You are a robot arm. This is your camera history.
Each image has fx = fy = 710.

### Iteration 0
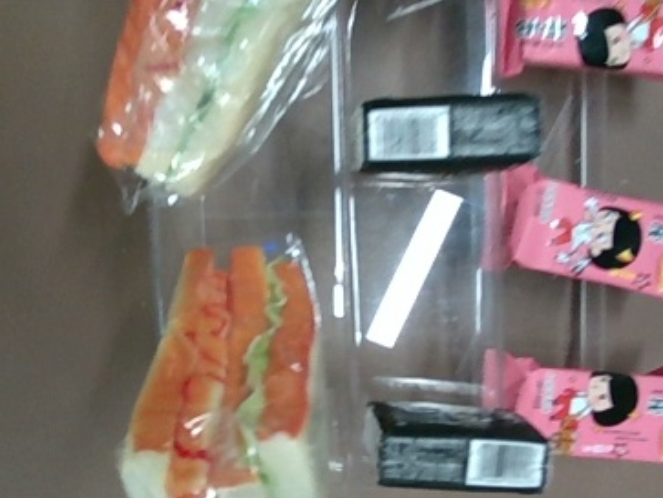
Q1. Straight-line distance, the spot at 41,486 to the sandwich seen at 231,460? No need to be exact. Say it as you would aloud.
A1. thirty centimetres


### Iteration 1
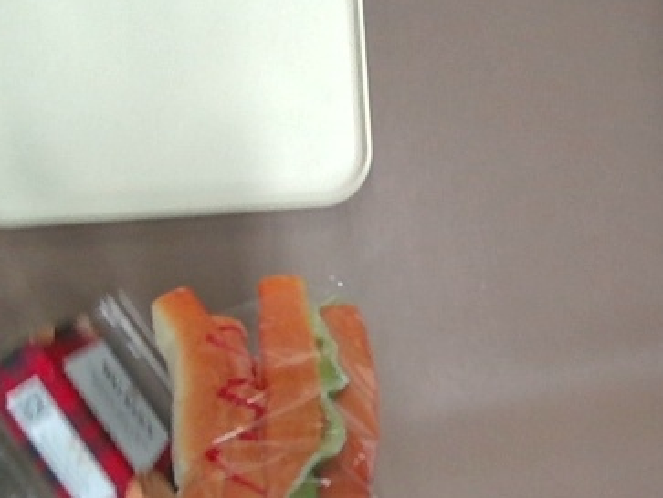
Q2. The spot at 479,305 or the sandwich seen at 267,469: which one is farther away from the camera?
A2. the spot at 479,305

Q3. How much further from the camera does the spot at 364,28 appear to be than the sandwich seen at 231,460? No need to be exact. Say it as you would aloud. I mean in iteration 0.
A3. twenty-five centimetres

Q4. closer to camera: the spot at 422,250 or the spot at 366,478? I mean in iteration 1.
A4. the spot at 366,478

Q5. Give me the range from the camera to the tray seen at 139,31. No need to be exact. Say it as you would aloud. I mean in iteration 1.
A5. forty-six centimetres

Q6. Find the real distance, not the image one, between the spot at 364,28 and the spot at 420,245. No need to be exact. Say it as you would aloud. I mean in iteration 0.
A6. thirteen centimetres

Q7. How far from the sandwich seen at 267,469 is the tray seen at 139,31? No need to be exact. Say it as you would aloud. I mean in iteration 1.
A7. thirty-nine centimetres

